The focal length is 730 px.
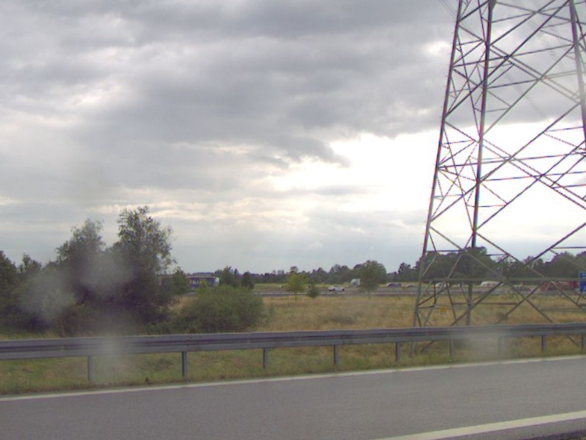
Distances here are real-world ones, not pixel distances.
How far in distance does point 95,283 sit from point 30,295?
21.5 feet

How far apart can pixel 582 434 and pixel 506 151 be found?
124ft

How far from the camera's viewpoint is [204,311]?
5581cm

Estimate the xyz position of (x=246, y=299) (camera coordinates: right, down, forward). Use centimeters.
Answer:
(-366, 587, 5745)

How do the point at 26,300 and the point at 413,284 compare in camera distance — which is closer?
the point at 413,284

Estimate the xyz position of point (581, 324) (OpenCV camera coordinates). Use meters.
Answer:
(7.82, 2.86, 22.66)

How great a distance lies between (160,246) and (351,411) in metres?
50.4

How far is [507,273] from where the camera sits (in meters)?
43.7

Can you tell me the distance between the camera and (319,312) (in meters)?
74.0

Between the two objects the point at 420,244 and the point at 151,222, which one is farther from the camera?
the point at 151,222

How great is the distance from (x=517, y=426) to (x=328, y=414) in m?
1.95

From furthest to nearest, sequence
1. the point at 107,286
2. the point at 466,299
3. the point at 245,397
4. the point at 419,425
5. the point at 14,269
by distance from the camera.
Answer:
1. the point at 14,269
2. the point at 107,286
3. the point at 466,299
4. the point at 245,397
5. the point at 419,425

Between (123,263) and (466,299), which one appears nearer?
(466,299)

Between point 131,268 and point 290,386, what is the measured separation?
49.2m

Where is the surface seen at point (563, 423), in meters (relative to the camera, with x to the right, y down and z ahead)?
(2.81, 2.10, 8.53)

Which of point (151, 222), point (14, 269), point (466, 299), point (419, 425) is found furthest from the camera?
point (14, 269)

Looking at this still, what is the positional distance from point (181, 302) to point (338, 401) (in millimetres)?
48930

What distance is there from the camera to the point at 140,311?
58.2m

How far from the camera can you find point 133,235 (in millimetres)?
58072

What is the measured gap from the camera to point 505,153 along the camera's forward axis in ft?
147

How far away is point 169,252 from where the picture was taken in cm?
6027

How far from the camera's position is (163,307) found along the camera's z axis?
5949 centimetres

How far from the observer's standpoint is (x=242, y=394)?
10.2m
